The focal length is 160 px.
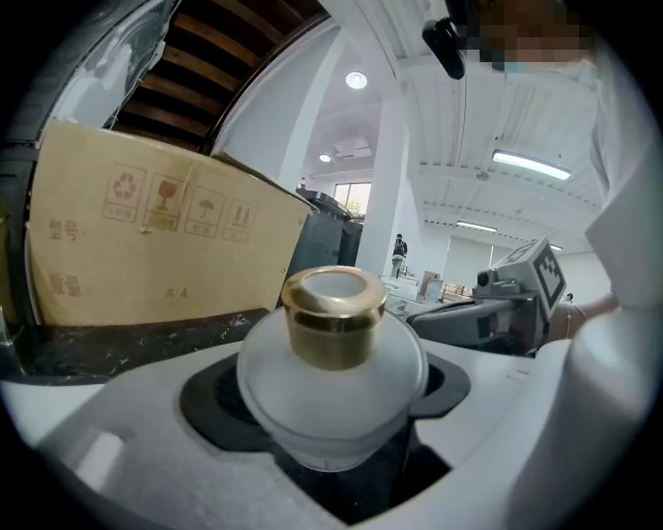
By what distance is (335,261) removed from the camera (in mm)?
1153

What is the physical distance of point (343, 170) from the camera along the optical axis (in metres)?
4.326

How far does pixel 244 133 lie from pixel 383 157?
1109 millimetres

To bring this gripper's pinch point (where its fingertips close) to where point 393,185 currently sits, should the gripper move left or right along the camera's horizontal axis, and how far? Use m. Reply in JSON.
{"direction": "right", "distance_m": 0.486}

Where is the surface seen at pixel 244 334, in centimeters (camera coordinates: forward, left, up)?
(23.7, 14.8, -12.4)

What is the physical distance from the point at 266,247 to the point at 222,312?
161 millimetres

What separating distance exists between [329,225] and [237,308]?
81.4 centimetres

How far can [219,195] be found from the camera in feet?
0.652

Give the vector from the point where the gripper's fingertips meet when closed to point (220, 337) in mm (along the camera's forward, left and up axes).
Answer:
(97, 186, -67)

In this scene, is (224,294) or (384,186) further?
(384,186)

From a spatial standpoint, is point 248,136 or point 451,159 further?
point 451,159

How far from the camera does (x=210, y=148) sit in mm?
1430

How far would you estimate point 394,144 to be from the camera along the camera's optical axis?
110.7 centimetres

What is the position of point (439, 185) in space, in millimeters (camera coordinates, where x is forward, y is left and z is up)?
(2686, -2282, 1626)

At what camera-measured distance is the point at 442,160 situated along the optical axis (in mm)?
2016

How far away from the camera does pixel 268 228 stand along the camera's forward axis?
297 mm

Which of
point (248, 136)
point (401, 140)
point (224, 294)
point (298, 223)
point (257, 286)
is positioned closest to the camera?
point (224, 294)

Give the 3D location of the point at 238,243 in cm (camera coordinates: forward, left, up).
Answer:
(25.6, 16.5, 3.5)

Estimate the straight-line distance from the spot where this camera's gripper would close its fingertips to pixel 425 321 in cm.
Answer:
8.2

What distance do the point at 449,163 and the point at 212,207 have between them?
10.678 feet

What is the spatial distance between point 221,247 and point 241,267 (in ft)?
0.196

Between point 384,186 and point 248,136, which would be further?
point 384,186

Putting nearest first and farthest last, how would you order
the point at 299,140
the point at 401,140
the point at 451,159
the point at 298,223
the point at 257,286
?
the point at 257,286 < the point at 298,223 < the point at 299,140 < the point at 401,140 < the point at 451,159

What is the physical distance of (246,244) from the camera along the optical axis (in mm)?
269

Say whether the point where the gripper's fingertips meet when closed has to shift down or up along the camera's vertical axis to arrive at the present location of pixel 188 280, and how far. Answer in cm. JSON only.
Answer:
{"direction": "up", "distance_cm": 2.6}

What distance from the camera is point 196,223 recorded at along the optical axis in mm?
187

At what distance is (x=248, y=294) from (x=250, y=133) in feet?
3.475
